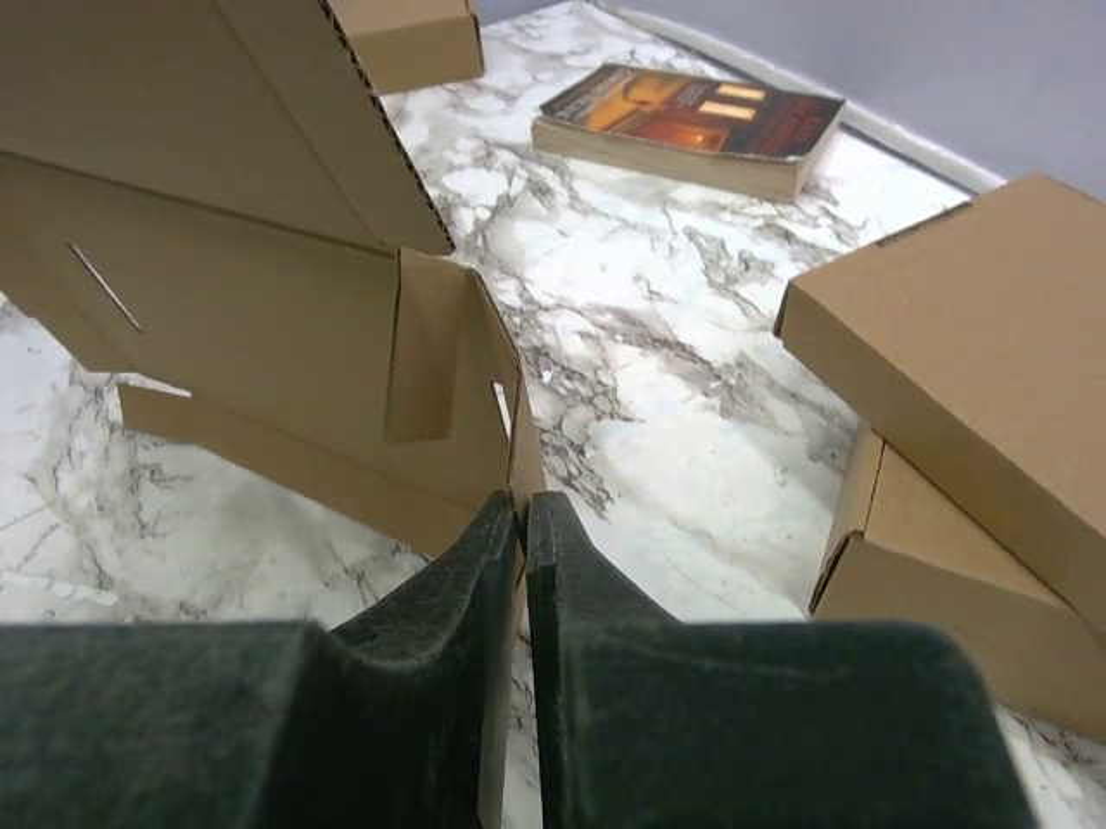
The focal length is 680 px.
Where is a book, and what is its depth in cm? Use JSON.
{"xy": [743, 137], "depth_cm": 46.4}
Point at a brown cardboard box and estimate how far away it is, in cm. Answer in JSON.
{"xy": [954, 329], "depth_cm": 22.8}
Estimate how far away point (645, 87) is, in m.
0.53
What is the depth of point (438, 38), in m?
0.58
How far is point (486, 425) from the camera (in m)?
0.18
